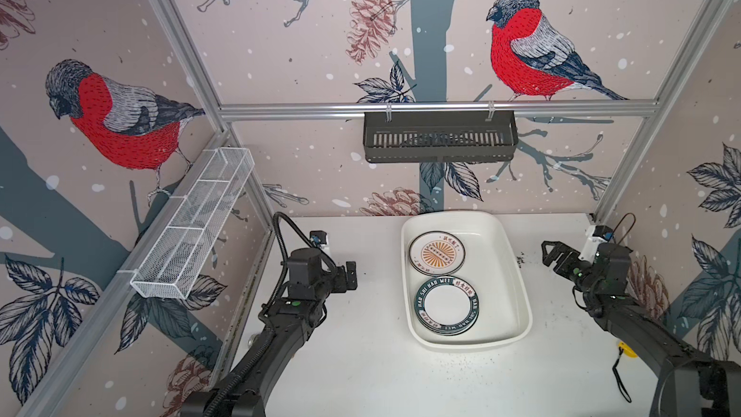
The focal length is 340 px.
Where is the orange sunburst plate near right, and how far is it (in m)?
(432, 252), 1.117 m
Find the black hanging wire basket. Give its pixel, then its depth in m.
(416, 143), 1.073 m
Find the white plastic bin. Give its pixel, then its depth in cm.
(505, 318), 96.7 cm
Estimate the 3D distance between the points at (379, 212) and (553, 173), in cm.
61.0
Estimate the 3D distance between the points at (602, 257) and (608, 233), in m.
0.112
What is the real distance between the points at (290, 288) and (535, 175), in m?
0.862
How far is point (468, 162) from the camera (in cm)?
111.5
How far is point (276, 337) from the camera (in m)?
0.542
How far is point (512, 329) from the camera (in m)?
0.957
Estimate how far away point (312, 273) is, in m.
0.650
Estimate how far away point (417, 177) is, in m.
1.148
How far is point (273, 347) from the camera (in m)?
0.527
